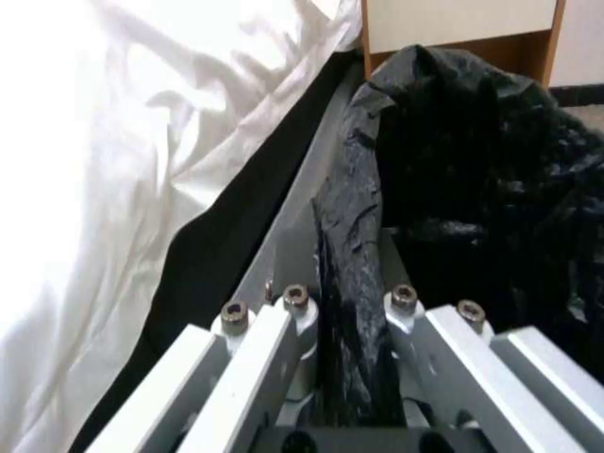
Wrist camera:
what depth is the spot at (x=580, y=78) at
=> 0.896 m
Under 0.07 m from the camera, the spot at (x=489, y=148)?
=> No
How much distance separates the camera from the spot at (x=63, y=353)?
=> 0.204 m
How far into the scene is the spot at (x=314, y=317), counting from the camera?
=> 0.094 m
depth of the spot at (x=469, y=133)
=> 0.170 m
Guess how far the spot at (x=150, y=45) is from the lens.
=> 0.250 m
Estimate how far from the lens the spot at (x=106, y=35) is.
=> 0.220 m
